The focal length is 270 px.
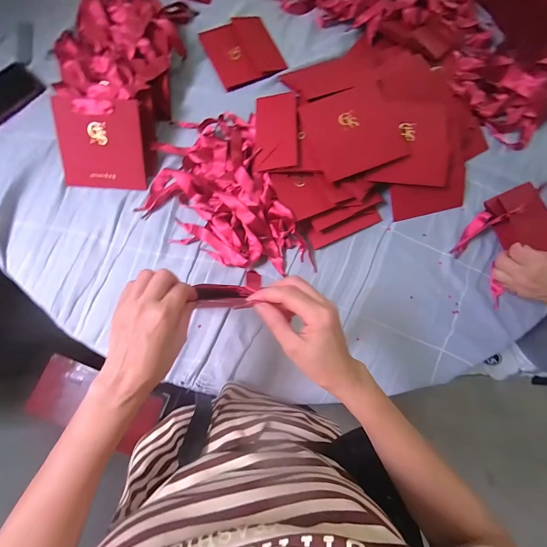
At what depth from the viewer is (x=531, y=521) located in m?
1.31

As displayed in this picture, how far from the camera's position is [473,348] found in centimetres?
46.4

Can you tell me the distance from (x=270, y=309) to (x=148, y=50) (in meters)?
0.50

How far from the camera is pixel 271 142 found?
1.473ft

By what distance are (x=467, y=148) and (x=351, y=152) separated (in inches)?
9.15

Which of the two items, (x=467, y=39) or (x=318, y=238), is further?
(x=467, y=39)

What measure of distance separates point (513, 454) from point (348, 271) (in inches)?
68.22

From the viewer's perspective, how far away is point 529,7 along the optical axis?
508 mm

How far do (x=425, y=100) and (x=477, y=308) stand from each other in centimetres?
36.9

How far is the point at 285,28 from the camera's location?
1.828ft

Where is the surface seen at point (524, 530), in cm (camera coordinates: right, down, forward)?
(120.1, 122.9, 130.2)

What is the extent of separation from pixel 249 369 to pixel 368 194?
35.7 cm

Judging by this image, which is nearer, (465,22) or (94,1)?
(94,1)

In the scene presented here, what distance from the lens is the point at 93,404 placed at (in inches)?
9.53

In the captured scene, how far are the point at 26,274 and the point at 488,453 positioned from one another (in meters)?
2.08

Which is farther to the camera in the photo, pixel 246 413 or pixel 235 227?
pixel 235 227

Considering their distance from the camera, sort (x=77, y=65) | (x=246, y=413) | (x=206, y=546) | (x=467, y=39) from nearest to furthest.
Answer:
(x=206, y=546) < (x=246, y=413) < (x=77, y=65) < (x=467, y=39)

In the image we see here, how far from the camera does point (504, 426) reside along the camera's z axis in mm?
1421

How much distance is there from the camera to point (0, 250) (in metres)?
0.45

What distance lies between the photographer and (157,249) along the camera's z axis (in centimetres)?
47.1

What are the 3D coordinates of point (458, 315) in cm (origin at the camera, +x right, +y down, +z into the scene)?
(32.0, 7.2, 47.2)

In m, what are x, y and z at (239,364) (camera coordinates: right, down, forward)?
(-0.056, 0.148, 0.443)

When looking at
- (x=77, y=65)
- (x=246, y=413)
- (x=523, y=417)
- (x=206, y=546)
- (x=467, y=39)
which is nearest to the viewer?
(x=206, y=546)
